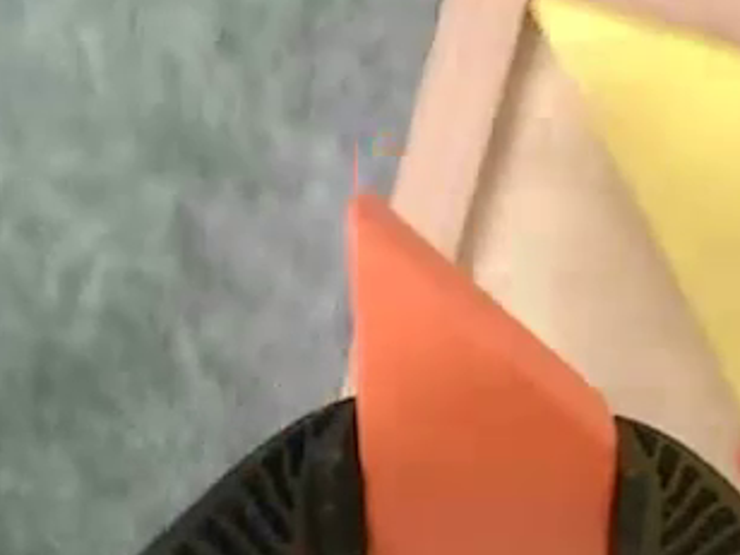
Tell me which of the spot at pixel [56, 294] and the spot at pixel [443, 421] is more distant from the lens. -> the spot at pixel [56, 294]
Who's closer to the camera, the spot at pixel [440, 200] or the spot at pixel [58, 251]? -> the spot at pixel [440, 200]
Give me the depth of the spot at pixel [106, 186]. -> 0.162m
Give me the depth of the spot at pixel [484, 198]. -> 0.147m
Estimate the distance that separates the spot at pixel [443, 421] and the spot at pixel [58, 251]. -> 0.078m
